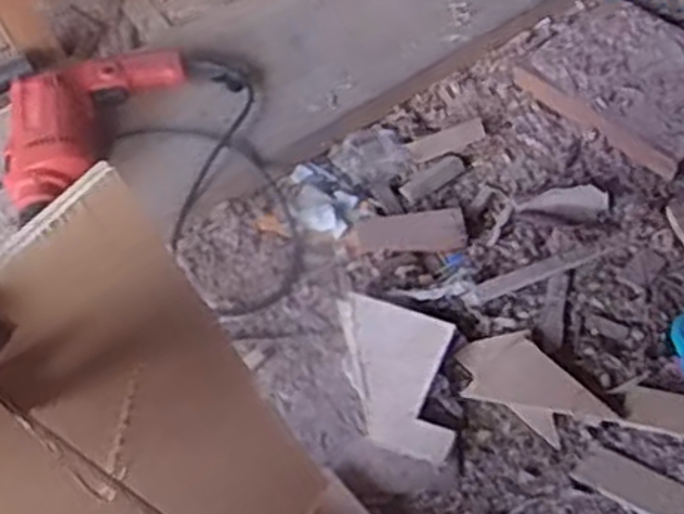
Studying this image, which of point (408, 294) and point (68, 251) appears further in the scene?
point (408, 294)

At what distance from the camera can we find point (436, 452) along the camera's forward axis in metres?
0.813

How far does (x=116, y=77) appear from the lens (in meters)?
1.065

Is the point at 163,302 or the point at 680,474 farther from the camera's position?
the point at 680,474

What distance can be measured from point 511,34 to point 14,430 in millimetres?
802

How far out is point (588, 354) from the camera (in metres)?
0.870

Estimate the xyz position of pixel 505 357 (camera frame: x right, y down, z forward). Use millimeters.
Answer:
(151, 92, 857)

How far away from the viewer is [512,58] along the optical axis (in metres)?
1.110

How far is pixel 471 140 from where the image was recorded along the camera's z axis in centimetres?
105.3

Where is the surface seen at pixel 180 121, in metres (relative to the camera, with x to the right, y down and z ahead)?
(-0.182, -0.155, 1.073)

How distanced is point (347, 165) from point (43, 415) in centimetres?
55.9

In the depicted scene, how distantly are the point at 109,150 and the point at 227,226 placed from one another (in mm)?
162

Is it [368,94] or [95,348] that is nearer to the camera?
[95,348]

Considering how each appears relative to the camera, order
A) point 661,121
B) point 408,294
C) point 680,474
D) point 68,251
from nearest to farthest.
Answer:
point 68,251 → point 680,474 → point 408,294 → point 661,121

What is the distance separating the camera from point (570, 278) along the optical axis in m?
0.921

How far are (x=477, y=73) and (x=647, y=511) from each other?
55.3cm

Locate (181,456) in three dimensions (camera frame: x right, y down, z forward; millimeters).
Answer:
(-102, 128, 625)

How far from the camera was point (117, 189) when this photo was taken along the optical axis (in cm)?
55.1

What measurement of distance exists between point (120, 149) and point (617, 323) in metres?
0.560

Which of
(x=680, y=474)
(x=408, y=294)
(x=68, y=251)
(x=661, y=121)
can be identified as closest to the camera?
(x=68, y=251)

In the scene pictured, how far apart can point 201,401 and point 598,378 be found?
1.293 feet

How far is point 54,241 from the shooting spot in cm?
52.6

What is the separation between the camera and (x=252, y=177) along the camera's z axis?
1012mm
